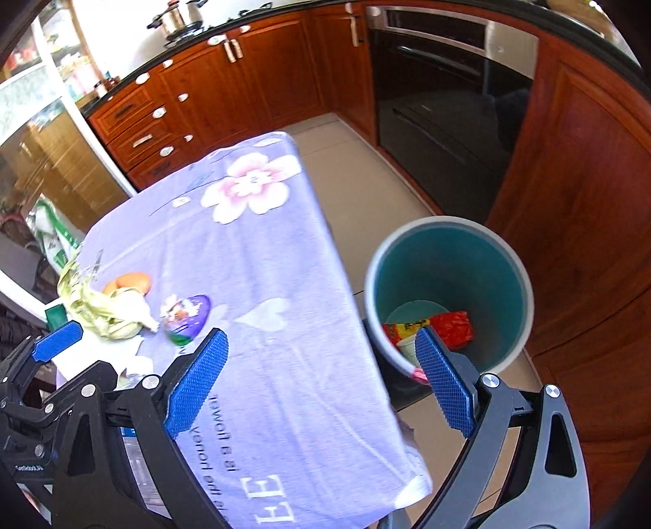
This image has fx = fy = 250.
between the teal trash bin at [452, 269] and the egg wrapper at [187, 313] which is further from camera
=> The teal trash bin
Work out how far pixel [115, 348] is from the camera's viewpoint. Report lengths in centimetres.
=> About 21.1 centimetres
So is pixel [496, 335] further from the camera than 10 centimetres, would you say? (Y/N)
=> Y
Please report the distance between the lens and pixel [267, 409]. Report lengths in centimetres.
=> About 19.4 centimetres
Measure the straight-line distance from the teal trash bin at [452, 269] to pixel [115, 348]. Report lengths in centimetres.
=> About 51.7 centimetres
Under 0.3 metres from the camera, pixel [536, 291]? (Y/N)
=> N
